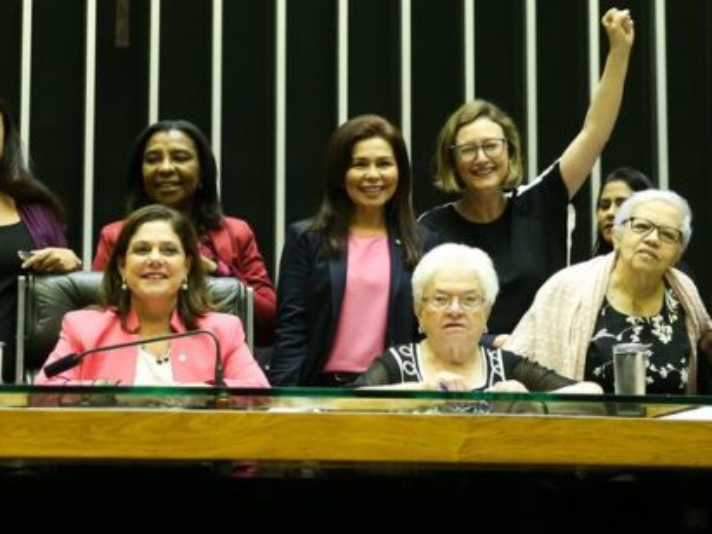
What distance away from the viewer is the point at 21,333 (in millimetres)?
4205

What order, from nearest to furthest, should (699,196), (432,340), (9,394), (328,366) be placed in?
(9,394) → (432,340) → (328,366) → (699,196)

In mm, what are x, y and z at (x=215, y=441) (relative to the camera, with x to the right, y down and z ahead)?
(-186, 231, 2521)

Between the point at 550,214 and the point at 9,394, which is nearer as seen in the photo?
the point at 9,394

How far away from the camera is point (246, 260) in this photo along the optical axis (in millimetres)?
4660

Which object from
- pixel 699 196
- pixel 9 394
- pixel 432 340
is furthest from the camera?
pixel 699 196

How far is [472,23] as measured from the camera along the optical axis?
671 centimetres

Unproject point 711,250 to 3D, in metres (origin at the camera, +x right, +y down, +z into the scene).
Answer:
(1.21, -0.06, 6.60)

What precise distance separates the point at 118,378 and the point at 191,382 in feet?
0.58

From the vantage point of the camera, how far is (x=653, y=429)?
265cm

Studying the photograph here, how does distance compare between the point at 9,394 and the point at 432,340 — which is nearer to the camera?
the point at 9,394

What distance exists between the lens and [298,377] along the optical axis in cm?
426

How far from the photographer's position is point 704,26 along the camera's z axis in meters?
6.78

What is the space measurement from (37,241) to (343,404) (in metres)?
1.98

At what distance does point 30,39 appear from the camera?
6524 millimetres

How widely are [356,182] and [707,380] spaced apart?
93cm

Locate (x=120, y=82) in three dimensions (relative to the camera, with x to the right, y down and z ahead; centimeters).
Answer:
(-82, -64, 658)

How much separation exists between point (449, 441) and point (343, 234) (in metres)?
1.80

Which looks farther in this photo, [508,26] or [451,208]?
[508,26]

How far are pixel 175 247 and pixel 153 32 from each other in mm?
3106

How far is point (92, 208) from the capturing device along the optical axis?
6.53 meters

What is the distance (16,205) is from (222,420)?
6.83 feet

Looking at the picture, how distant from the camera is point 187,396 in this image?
8.18ft
